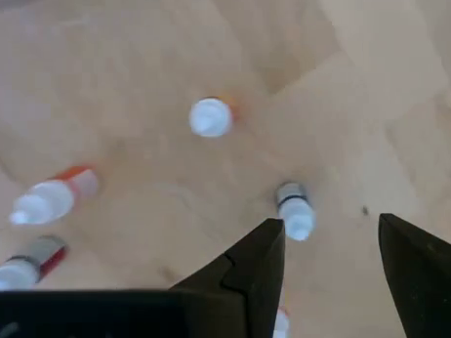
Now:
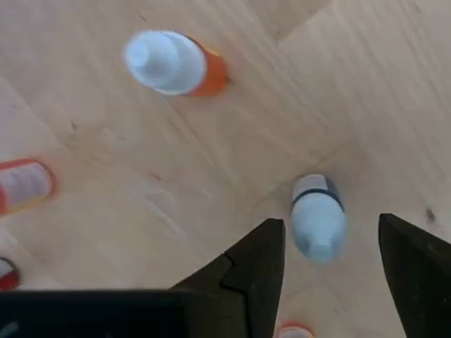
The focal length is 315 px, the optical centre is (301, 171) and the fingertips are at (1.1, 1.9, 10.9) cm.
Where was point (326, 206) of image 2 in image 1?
[302, 207]
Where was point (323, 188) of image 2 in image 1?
[299, 194]
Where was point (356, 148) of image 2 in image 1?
[319, 166]
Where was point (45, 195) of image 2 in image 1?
[95, 193]
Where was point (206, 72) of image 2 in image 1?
[232, 121]
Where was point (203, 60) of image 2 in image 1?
[229, 112]
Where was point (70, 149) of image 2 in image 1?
[116, 159]
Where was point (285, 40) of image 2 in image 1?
[277, 94]
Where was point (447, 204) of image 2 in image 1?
[376, 204]
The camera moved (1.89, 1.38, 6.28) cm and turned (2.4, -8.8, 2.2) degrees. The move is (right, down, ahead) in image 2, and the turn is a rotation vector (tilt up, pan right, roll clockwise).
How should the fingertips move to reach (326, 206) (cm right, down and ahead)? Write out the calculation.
Match in image 1: (302, 207)
Lens distortion: small
Corrected for the turn = (302, 207) rotated by (-2.4, 8.8, -2.2) degrees = (353, 220)
Shift in x = 353 - 326 = 27 px
Pixels from centre = 353 - 301 = 52 px
Depth = (focal length * move right - pixels from centre * move ahead) / shift = (315 * 1.89 - 52 * 6.28) / 27 = (595.35 - 326.56) / 27 = 268.79 / 27 = 10.0 cm
Right of the camera = (x - centre x) * depth / focal length = (326 - 301) * 10.0 / 315 = 0.8 cm
Down from the camera = (y - centre y) * depth / focal length = (206 - 171) * 10.0 / 315 = 1.1 cm
Offset = (right, down, depth) - fingertips = (0.8, 1.1, 10.0) - (1.1, 1.9, 10.9) = (-0.3, -0.8, -0.9) cm
Would closing now pinch that exact spot? maybe
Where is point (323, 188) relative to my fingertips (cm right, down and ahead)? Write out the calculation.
Match in image 1: (299, 194)
Lens distortion: small
Corrected for the turn = (299, 194) rotated by (-2.4, 8.8, -2.2) degrees = (349, 207)
Shift in x = 349 - 323 = 26 px
Pixels from centre = 349 - 301 = 48 px
Depth = (focal length * move right - pixels from centre * move ahead) / shift = (315 * 1.89 - 48 * 6.28) / 26 = (595.35 - 301.44) / 26 = 293.91 / 26 = 11.3 cm
Right of the camera = (x - centre x) * depth / focal length = (323 - 301) * 11.3 / 315 = 0.8 cm
Down from the camera = (y - centre y) * depth / focal length = (188 - 171) * 11.3 / 315 = 0.6 cm
Offset = (right, down, depth) - fingertips = (0.8, 0.6, 11.3) - (1.1, 1.9, 10.9) = (-0.3, -1.3, 0.4) cm
Would closing now pinch that exact spot? maybe
